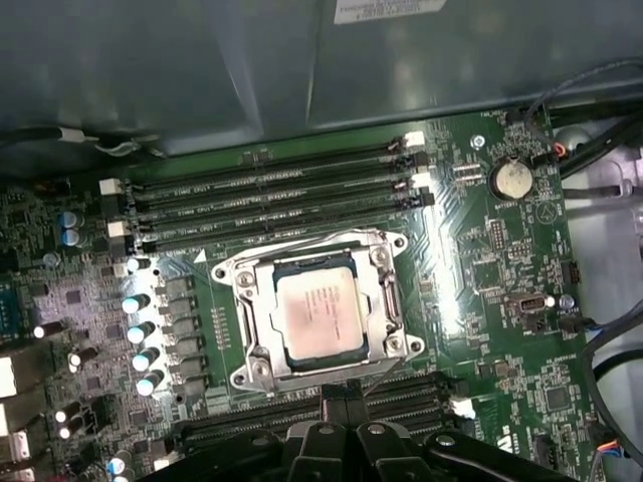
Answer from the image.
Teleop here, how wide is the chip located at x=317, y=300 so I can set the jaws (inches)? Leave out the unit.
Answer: 1.5
